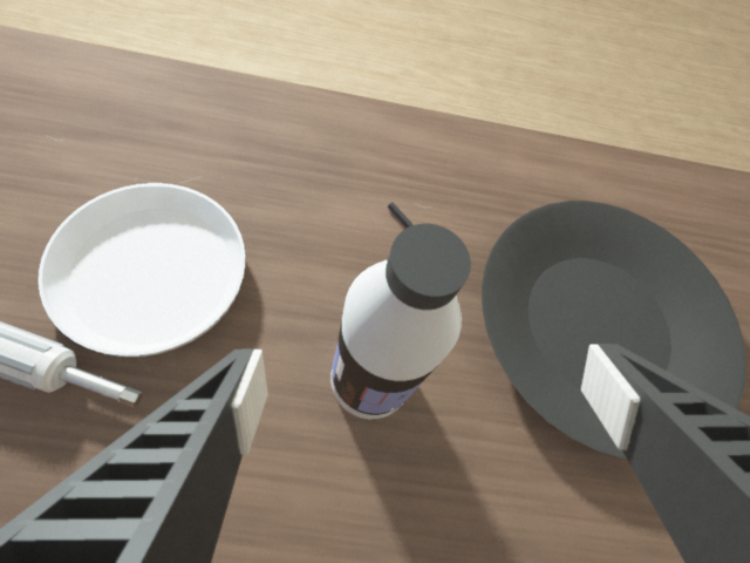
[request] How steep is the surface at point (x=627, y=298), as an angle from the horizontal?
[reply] About 0 deg.
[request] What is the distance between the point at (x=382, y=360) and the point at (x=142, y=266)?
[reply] About 216 millimetres.
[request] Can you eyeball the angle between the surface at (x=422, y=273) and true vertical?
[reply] About 90 deg.
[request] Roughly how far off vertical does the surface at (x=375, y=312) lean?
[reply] About 23 deg.
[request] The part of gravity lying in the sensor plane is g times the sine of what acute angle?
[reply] About 27 deg.
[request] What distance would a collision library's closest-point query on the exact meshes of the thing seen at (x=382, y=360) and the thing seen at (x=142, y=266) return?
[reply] About 78 millimetres.
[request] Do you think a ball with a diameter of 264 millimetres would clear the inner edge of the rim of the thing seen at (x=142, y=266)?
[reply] No.
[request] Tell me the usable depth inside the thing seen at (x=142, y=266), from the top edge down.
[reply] About 15 millimetres.
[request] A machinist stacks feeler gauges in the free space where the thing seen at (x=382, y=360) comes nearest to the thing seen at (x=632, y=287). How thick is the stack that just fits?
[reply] About 55 millimetres.
